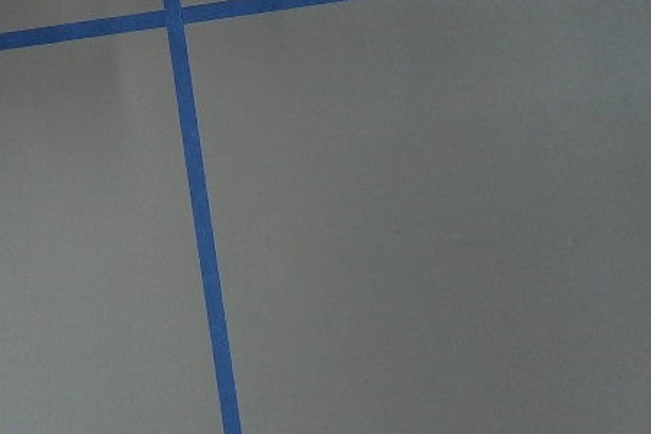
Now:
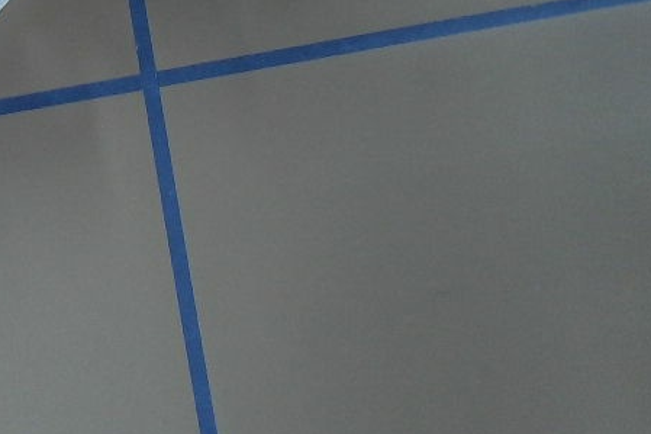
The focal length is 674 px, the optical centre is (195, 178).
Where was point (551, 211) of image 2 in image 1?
[586, 166]
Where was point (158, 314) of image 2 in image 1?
[175, 260]
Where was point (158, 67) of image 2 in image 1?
[183, 3]
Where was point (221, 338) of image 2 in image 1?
[239, 287]
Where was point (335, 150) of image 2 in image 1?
[364, 96]
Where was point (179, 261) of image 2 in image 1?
[198, 206]
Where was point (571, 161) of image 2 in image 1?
[609, 116]
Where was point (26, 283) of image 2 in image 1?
[39, 224]
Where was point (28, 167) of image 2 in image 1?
[44, 104]
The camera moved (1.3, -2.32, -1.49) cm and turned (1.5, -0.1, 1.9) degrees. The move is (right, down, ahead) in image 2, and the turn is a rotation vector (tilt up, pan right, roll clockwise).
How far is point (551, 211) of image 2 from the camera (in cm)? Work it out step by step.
Same point in image 1: (586, 166)
Lens distortion: small
Without the rotation = (586, 166) rotated by (-1.5, 0.1, -1.9) degrees = (587, 171)
Disparity in y = 171 - 211 = -40 px
Pixels from centre = 171 - 178 = -7 px
Depth = (focal length * move down - pixels from centre * move ahead) / disparity = (674 * (-2.32) - (-7) * (-1.49)) / (-40) = (-1563.68 - 10.43) / (-40) = -1574.11 / (-40) = 39.4 cm
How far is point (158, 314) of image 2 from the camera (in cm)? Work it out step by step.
Same point in image 1: (175, 260)
Lens distortion: small
Without the rotation = (175, 260) rotated by (-1.5, 0.1, -1.9) degrees = (179, 279)
Disparity in y = 279 - 314 = -35 px
Pixels from centre = 279 - 178 = 101 px
Depth = (focal length * move down - pixels from centre * move ahead) / disparity = (674 * (-2.32) - 101 * (-1.49)) / (-35) = (-1563.68 - (-150.49)) / (-35) = -1413.19 / (-35) = 40.4 cm
